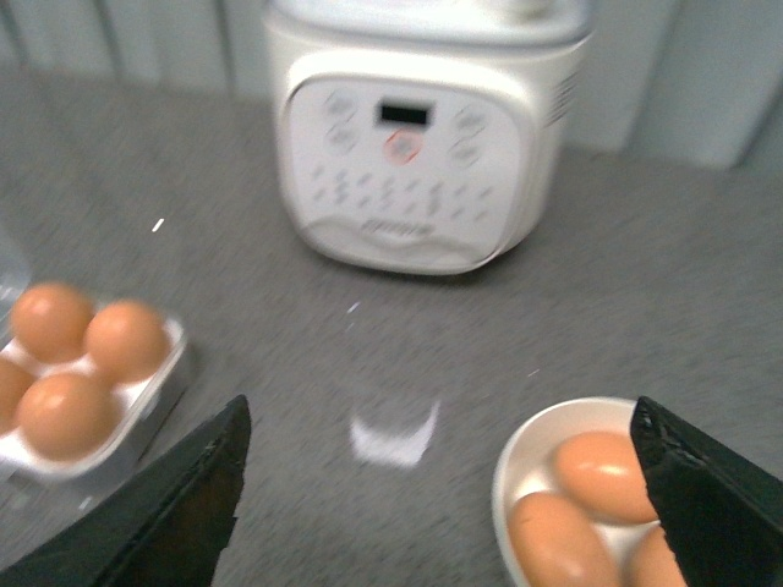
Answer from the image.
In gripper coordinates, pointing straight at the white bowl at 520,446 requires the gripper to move down.
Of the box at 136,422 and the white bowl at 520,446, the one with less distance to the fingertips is the white bowl.
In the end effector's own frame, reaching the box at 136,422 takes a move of 14.2 cm left, 11.2 cm down and 11.0 cm forward.
